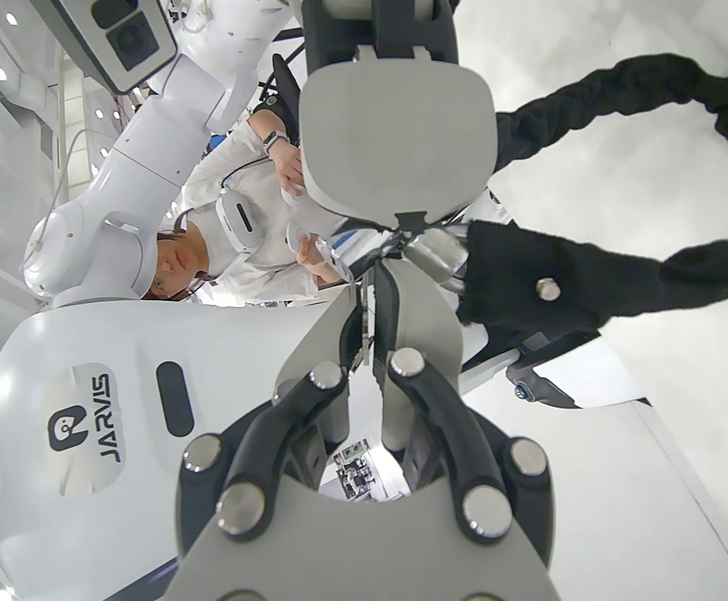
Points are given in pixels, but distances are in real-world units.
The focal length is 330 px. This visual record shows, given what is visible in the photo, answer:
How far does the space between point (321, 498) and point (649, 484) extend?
1.65 m

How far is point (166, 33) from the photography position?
0.12 metres

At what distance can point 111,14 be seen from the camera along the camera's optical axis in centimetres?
10.1

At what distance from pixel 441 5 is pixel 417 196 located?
0.07 m

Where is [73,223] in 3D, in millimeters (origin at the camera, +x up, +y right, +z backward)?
(89, -339, -372)

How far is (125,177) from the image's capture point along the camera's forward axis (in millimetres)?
391

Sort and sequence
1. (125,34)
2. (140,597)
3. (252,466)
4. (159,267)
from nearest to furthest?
(252,466)
(125,34)
(140,597)
(159,267)

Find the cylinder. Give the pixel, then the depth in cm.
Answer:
(437,253), 9.8 cm

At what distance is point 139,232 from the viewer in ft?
1.44

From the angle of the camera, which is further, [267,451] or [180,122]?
[180,122]

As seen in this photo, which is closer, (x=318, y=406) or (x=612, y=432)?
(x=318, y=406)

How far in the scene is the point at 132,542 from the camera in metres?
0.26

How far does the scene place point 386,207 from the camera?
0.09 m

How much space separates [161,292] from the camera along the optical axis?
2.439 feet

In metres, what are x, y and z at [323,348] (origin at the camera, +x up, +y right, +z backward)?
(-0.014, -0.012, -0.097)

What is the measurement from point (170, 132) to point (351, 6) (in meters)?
0.40

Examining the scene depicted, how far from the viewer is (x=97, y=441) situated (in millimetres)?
260

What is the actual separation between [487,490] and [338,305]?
7.0cm
